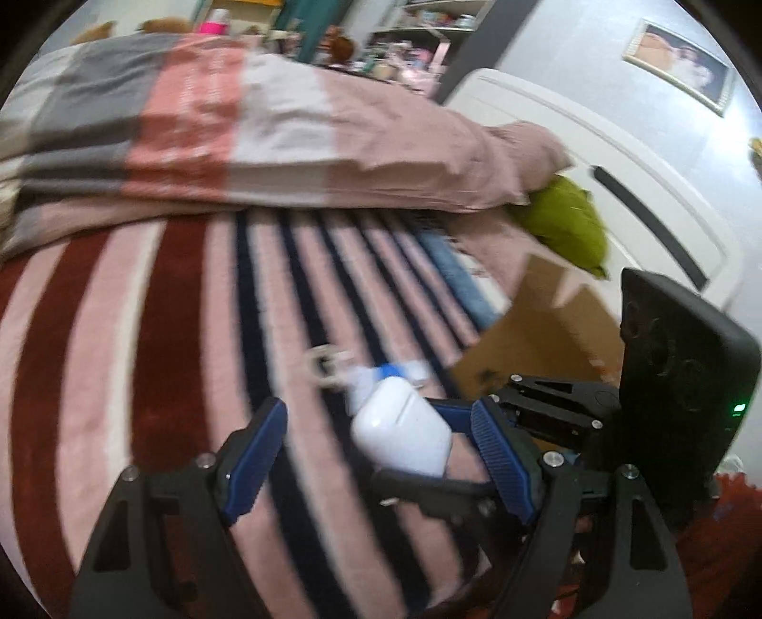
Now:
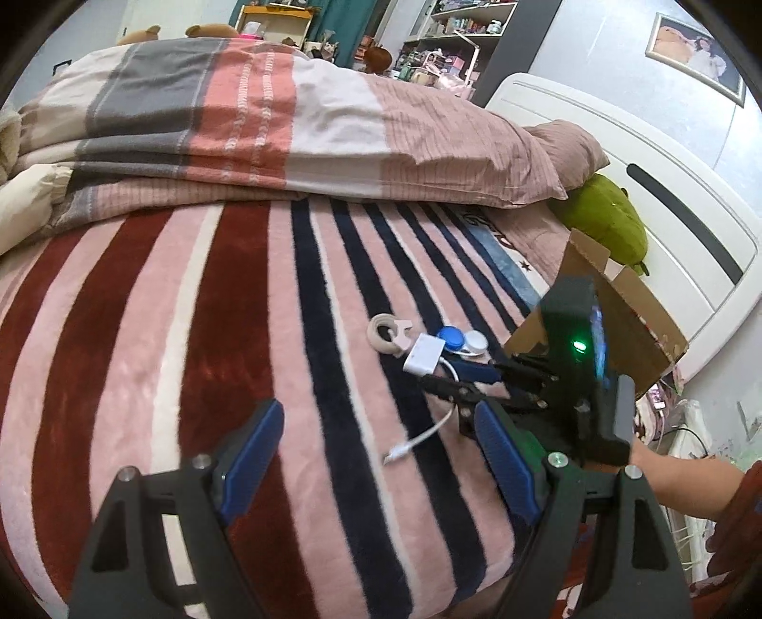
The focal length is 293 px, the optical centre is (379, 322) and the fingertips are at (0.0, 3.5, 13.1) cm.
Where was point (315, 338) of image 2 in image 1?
[252, 377]
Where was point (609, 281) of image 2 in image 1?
[560, 309]
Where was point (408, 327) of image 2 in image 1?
[348, 358]
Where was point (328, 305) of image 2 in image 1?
[267, 336]
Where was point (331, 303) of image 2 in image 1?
[270, 333]
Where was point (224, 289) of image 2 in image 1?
[161, 324]
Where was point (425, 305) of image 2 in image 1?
[368, 329]
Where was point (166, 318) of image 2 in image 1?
[107, 361]
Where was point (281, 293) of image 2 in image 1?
[217, 326]
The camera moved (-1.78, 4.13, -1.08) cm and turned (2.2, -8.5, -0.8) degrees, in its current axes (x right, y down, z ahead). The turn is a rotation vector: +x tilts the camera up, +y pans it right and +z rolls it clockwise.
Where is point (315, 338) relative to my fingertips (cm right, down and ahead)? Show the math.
Match in image 1: (252, 377)
Lens distortion: too large to triangulate
Depth by eye ≈ 26.3 cm
Right of the camera ≈ -5.9 cm
Down from the camera ≈ 1.5 cm
Offset = (right, down, depth) − fingertips = (-5.9, 1.5, 26.3) − (0.0, 3.5, 13.1) = (-5.9, -2.0, 13.2) cm
Is that point where the fingertips would close? no
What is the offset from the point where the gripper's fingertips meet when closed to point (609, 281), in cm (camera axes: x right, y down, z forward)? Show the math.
Match in image 1: (560, 309)
Lens distortion: too large to triangulate
Depth by eye ≈ 19.3 cm
Right of the camera ≈ 19.9 cm
Down from the camera ≈ -3.5 cm
Offset = (right, down, depth) − fingertips = (19.9, -3.5, 19.3) − (0.0, 3.5, 13.1) = (19.9, -7.0, 6.2) cm
Is that point where the fingertips would close? no
